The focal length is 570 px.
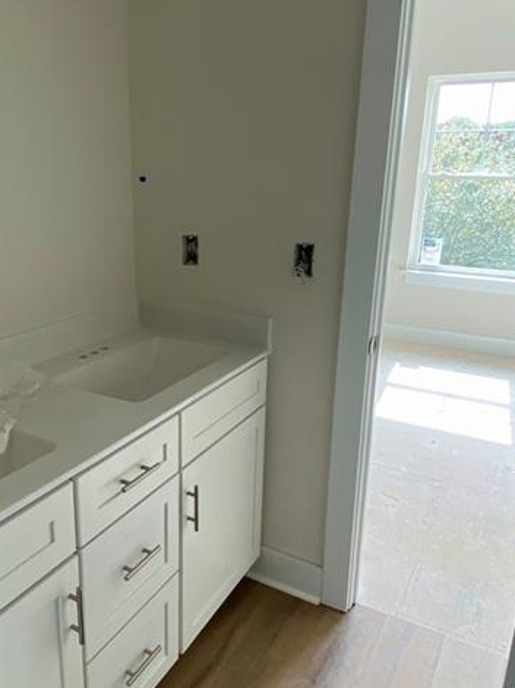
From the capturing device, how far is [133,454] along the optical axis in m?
1.31

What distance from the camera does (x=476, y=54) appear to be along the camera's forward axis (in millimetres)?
4750

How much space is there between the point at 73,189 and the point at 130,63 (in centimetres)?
51

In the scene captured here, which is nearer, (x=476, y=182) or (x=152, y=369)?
(x=152, y=369)

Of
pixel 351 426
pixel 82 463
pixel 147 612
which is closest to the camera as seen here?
pixel 82 463

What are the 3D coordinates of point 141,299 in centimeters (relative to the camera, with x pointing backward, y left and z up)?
(-215, 45, 17)

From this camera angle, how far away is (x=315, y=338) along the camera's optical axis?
189 centimetres

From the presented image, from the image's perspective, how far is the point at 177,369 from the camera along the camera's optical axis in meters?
1.96

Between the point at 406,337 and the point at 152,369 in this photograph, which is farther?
the point at 406,337

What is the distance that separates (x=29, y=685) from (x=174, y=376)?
40.9 inches

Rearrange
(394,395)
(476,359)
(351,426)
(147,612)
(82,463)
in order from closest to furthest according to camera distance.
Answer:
(82,463)
(147,612)
(351,426)
(394,395)
(476,359)

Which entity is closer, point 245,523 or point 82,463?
point 82,463

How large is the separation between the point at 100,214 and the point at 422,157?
3897mm

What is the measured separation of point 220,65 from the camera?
1808 millimetres

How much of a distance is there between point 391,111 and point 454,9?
12.7ft

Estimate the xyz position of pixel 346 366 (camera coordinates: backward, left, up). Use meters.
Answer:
(-1.85, -0.27, -0.07)

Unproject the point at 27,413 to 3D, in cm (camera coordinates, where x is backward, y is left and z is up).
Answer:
(-136, 57, -17)

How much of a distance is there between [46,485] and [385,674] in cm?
133

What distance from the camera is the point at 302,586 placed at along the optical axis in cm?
212

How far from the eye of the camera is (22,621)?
1.05 meters

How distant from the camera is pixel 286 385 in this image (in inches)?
78.0

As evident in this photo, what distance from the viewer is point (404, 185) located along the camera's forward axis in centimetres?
522

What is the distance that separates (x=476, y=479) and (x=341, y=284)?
1.70m
